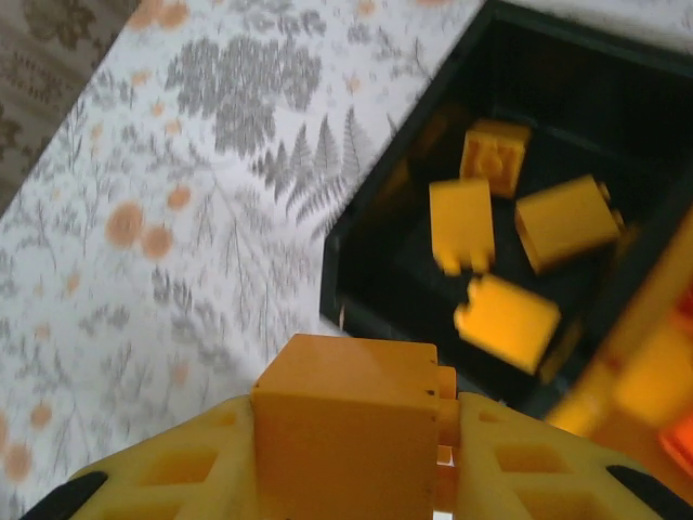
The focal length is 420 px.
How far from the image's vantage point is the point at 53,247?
0.370m

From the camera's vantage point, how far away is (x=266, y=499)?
76 millimetres

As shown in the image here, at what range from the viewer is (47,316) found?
0.353 metres

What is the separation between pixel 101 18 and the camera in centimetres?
45.4

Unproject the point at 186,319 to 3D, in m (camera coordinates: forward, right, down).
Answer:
(0.307, -0.119, 0.043)

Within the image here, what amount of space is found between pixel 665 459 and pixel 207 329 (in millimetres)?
274

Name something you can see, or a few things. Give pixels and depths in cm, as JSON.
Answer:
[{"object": "yellow-orange brick", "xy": [344, 406], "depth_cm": 7.7}, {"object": "black bin", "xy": [606, 119], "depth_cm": 21.5}]

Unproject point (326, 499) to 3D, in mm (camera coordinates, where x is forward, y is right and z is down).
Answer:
(80, -4, 46)

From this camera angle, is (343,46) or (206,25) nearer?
(343,46)

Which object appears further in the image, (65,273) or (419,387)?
(65,273)

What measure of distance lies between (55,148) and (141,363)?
239 mm

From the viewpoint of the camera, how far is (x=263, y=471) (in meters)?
0.070

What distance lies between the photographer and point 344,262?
20.9cm

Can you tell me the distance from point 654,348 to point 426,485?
19.1 cm

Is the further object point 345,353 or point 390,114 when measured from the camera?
point 390,114

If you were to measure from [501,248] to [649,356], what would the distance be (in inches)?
3.54

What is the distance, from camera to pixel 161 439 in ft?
0.238

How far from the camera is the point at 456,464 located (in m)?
0.069
